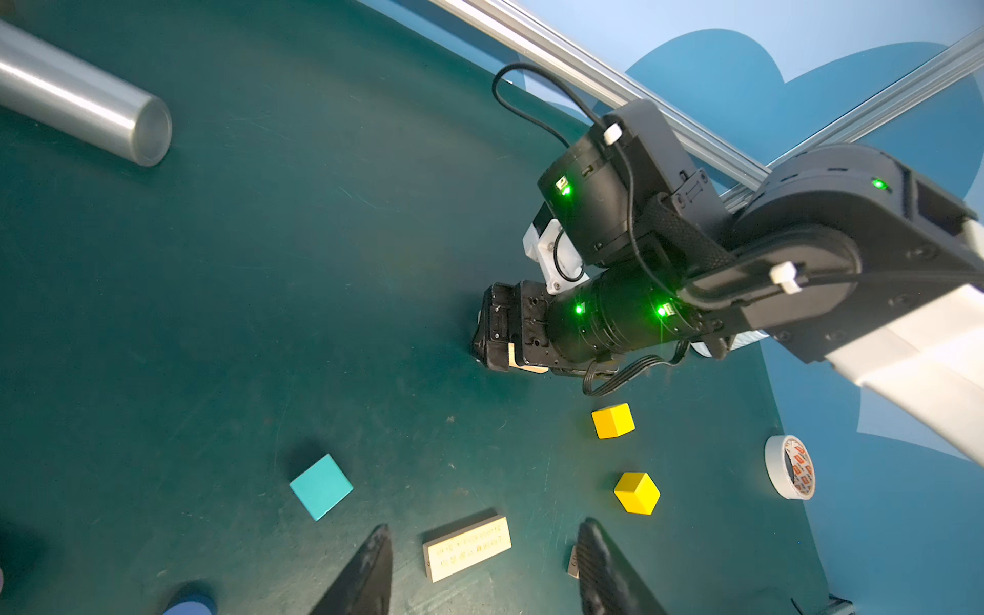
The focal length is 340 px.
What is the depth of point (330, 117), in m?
0.349
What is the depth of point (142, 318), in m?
0.237
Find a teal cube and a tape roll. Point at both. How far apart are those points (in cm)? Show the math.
Teal cube: pixel (323, 485), depth ~ 23.8 cm
Tape roll: pixel (787, 457), depth ~ 55.7 cm
Gap in the image plane ~ 60.8 cm
Depth gap = 55.7 - 23.8 = 31.9 cm
Straight-line distance = sqrt(gap in the image plane**2 + depth gap**2) = sqrt(60.8**2 + 31.9**2) = 68.7 cm
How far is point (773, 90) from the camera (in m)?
0.555
